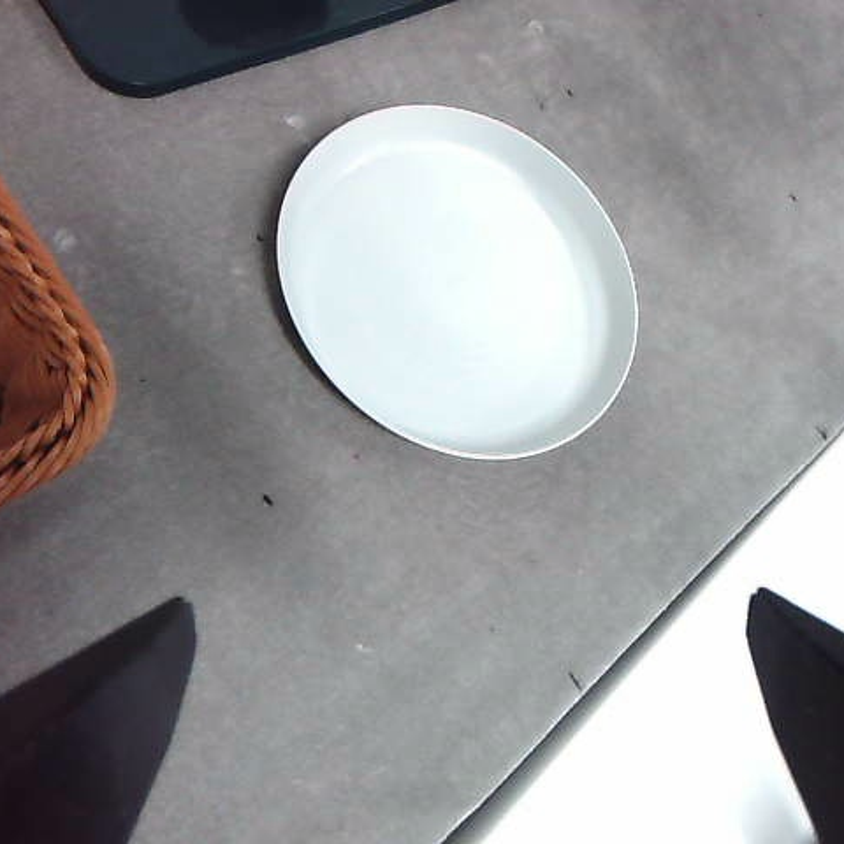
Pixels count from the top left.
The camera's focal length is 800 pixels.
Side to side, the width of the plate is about 18.9 centimetres.
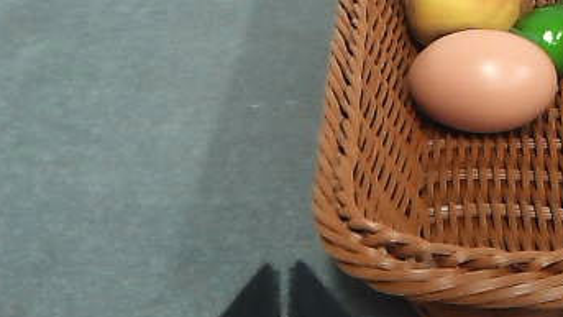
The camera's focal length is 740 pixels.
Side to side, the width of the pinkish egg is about 4.2 centimetres.
